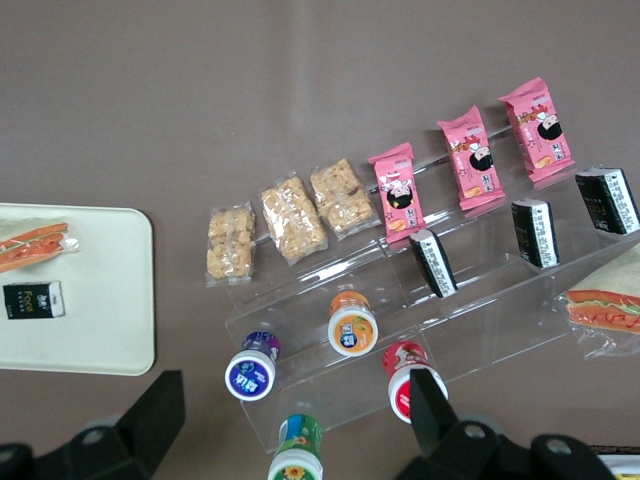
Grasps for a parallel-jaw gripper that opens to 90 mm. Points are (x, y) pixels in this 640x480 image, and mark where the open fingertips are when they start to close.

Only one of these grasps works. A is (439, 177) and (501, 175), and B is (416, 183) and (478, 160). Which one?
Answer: A

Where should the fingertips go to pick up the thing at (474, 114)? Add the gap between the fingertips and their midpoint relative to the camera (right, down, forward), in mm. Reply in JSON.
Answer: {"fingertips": [[435, 167], [500, 167]], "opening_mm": 89, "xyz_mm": [197, -100, 526]}

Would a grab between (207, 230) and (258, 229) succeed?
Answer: Yes

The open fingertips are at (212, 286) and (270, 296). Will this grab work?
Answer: No

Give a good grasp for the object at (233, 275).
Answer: [[203, 245], [260, 243]]

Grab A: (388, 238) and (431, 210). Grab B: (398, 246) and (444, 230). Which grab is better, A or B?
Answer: B

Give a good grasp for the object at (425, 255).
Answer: [[410, 269], [450, 252]]

